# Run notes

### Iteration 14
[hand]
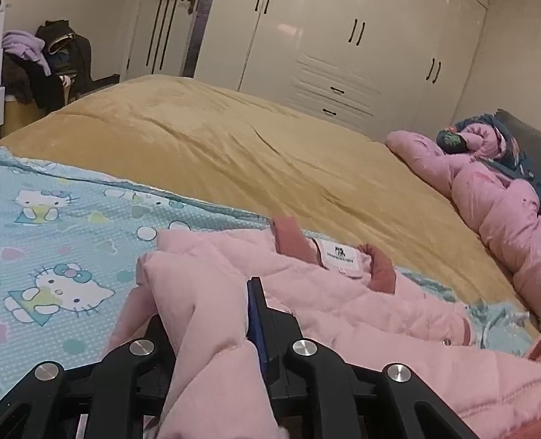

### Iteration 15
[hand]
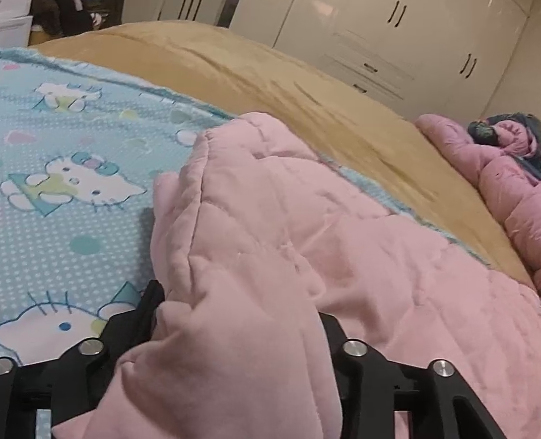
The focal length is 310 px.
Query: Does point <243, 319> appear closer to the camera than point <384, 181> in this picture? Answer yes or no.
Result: Yes.
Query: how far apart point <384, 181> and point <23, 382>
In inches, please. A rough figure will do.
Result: 24 in.
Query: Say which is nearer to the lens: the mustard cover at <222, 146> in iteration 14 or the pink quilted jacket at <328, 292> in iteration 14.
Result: The pink quilted jacket.
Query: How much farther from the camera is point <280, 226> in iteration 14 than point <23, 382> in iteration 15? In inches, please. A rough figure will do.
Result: 17 in.
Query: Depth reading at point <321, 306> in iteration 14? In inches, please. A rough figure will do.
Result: 13 in.
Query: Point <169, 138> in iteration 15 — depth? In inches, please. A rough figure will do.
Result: 14 in.
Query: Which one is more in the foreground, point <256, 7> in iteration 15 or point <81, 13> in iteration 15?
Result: Point <81, 13> in iteration 15.
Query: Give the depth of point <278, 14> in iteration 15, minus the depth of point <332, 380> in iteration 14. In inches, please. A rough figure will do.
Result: 79 in.
